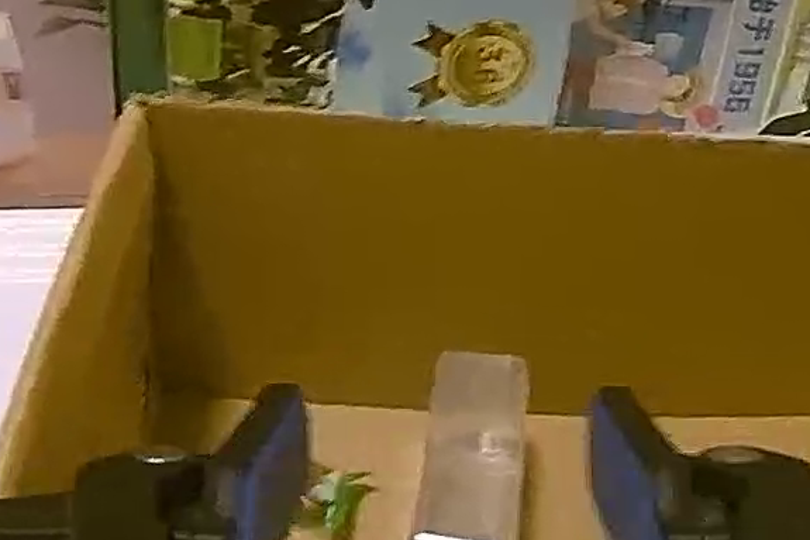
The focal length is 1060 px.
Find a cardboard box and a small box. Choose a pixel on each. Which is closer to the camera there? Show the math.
Cardboard box: at (567, 247), depth ≈ 35.0 cm
Small box: at (471, 515), depth ≈ 29.3 cm
Comparison: 29.3 < 35.0
Answer: small box
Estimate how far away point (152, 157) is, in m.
0.320
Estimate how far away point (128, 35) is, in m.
0.429
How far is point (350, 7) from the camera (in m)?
0.449
